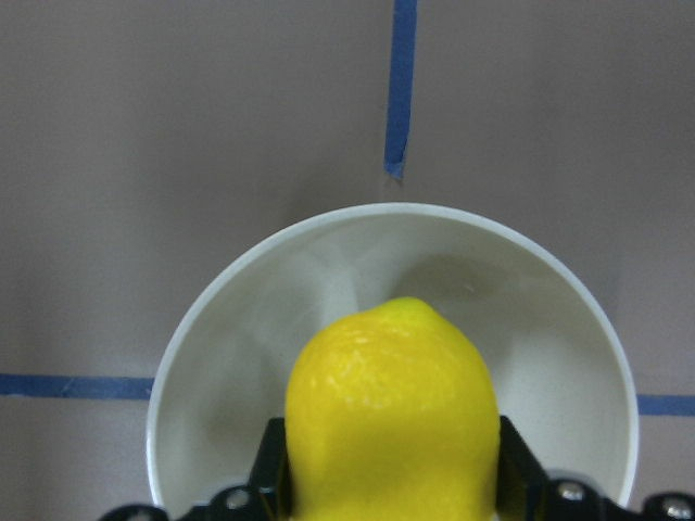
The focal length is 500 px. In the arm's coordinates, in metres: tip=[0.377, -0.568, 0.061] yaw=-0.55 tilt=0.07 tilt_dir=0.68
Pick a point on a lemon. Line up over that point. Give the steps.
Lemon: pixel (392, 417)
Spot straight below the gripper: (388, 445)
Offset right in the image ≈ 0.000 m
Offset up in the image ≈ 0.015 m
Image right, in the arm's axes = (cos(yaw), sin(yaw)) = (cos(-0.55), sin(-0.55)) = (0.853, -0.523)
Image up, in the arm's axes = (-sin(yaw), cos(yaw)) = (0.523, 0.853)
Move = offset right · image right + offset up · image up = 0.000 · (0.853, -0.523) + 0.015 · (0.523, 0.853) = (0.008, 0.013) m
Goal = tip + move = (0.377, -0.568) + (0.008, 0.013) = (0.385, -0.555) m
Length of the move = √(0.008² + 0.013²) = 0.015 m
Lined up already (within 0.02 m)? 0.015 < 0.02, so yes
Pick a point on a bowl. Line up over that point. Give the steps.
Bowl: pixel (546, 341)
Spot straight below the gripper: (388, 445)
Offset right in the image ≈ 0.060 m
Offset up in the image ≈ 0.028 m
Image right, in the arm's axes = (cos(yaw), sin(yaw)) = (cos(-0.55), sin(-0.55)) = (0.853, -0.523)
Image up, in the arm's axes = (-sin(yaw), cos(yaw)) = (0.523, 0.853)
Move = offset right · image right + offset up · image up = 0.060 · (0.853, -0.523) + 0.028 · (0.523, 0.853) = (0.066, -0.007) m
Goal = tip + move = (0.377, -0.568) + (0.066, -0.007) = (0.443, -0.575) m
Length of the move = √(0.066² + (-0.007)²) = 0.066 m
Lined up already (within 0.02 m)? 0.066 ≥ 0.02, so no
